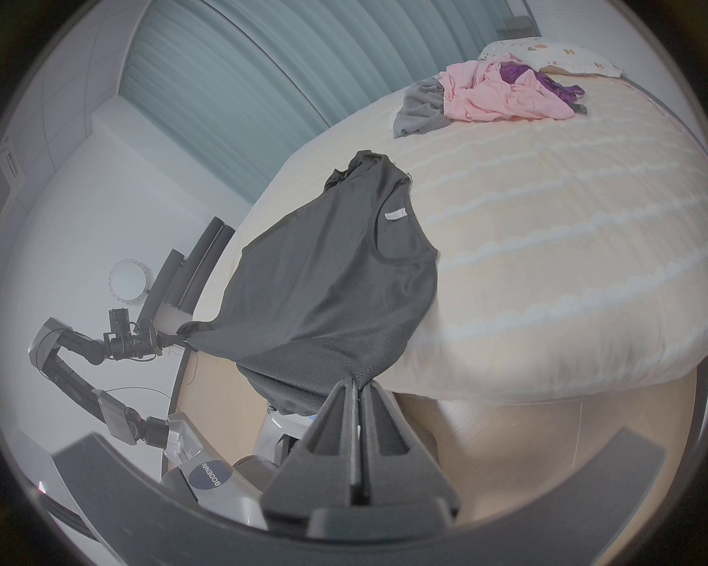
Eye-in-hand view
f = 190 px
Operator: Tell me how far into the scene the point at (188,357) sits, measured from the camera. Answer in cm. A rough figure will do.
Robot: 181cm.
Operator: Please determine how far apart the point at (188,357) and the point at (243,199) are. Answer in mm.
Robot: 2255mm.
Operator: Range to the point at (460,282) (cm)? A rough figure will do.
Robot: 18cm.
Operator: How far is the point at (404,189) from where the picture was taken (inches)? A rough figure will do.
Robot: 12in.
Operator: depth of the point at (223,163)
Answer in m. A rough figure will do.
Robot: 1.88m.
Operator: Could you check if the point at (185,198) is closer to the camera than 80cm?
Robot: No.
